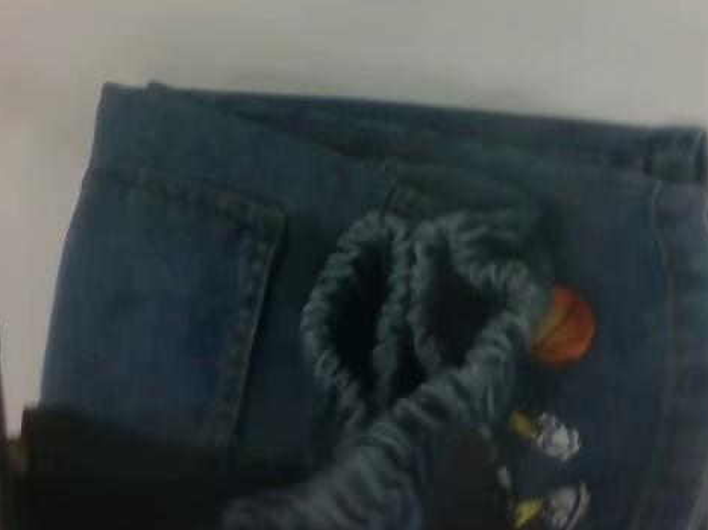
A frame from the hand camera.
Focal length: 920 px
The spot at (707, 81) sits 35.0 cm from the camera.
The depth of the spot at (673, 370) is 33.2 cm.
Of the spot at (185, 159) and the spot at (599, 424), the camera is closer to the spot at (599, 424).
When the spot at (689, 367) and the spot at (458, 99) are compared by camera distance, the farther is the spot at (458, 99).
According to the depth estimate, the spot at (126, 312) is 41.5 cm from the camera.
